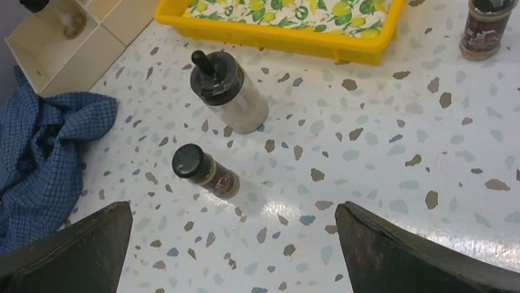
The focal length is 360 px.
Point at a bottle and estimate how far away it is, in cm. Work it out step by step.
Position in the image: (221, 82)
Edges: (209, 107), (243, 72)
Apparent size = sqrt((243 - 209)**2 + (107 - 72)**2) = 49 px
True size ~ 5.8 cm
Depth = focal length * true size / apparent size = 360 * 5.8 / 49 = 42.6 cm
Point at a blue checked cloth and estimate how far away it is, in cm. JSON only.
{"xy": [20, 187], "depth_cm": 58.5}
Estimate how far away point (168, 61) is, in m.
0.621
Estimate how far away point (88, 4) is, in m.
0.652
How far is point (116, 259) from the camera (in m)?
0.131
